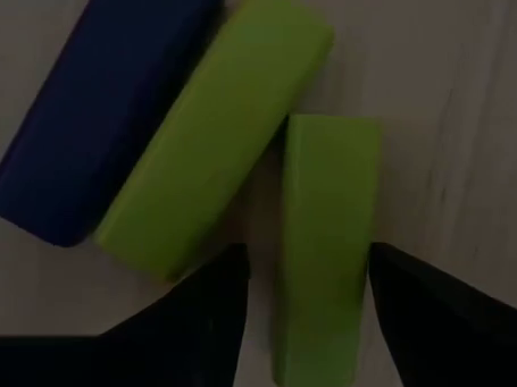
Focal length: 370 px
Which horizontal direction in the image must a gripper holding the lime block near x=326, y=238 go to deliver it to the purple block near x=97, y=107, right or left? left
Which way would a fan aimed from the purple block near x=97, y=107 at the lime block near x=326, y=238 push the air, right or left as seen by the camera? right
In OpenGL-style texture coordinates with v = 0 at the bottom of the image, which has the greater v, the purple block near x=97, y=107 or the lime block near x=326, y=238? the purple block
